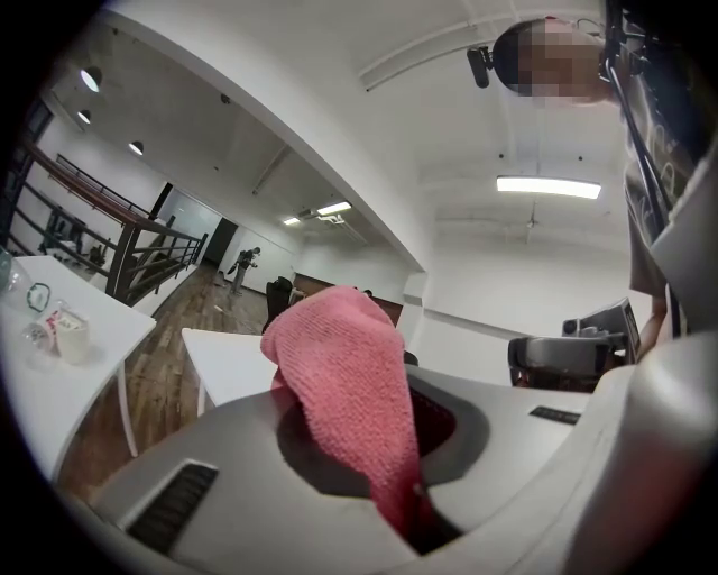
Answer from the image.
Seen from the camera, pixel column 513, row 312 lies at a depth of 2080 mm.
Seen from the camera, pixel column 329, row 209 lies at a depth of 3524 mm.
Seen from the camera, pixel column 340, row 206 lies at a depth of 3253 mm.
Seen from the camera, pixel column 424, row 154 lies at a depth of 2103 mm.
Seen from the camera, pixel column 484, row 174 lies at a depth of 1911 mm.
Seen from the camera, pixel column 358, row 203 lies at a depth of 1785 mm.
